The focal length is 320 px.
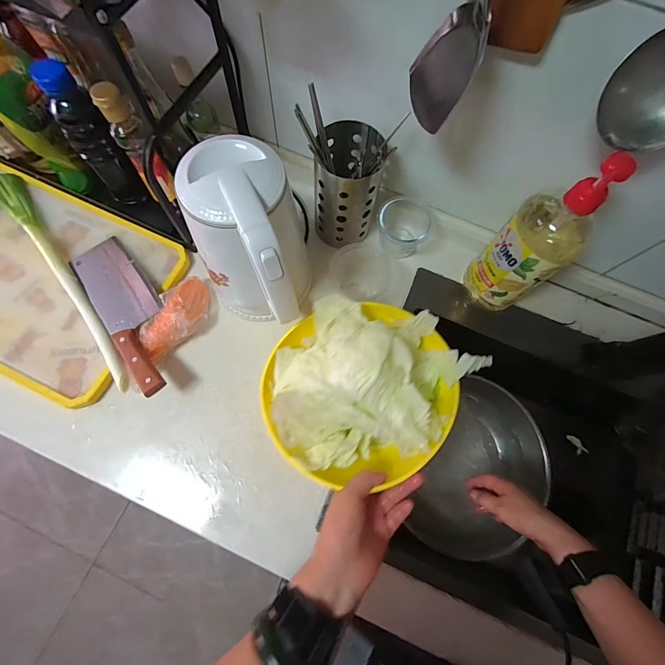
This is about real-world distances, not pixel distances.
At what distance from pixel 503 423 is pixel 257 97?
74.6 centimetres

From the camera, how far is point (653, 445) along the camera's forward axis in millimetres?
523

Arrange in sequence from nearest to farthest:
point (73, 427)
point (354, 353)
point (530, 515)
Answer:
point (354, 353) < point (530, 515) < point (73, 427)

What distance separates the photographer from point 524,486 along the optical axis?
0.644m

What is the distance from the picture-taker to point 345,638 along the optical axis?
0.267 metres

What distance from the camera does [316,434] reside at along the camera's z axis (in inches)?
15.00

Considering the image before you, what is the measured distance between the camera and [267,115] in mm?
542

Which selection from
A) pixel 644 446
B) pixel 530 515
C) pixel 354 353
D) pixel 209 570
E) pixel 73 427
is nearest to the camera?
pixel 354 353

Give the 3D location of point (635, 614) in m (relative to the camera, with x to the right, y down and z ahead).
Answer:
(0.299, 0.278, 0.321)

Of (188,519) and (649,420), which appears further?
(649,420)

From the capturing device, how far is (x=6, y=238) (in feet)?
1.793

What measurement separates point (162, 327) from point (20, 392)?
23.0 cm

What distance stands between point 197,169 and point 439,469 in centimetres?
63.7

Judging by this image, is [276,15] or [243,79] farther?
[243,79]

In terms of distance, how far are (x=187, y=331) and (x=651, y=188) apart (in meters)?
0.672

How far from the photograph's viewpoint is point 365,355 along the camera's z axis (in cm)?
37.9

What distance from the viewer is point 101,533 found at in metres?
1.191

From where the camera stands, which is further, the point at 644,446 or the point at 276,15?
the point at 644,446

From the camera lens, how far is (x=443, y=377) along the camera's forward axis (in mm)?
421

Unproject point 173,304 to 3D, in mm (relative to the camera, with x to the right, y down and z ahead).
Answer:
(-239, -43, 490)

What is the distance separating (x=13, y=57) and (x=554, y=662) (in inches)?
41.13

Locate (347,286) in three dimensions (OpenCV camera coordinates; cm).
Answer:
(2.6, -7.9, 56.5)

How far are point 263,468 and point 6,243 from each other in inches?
22.46
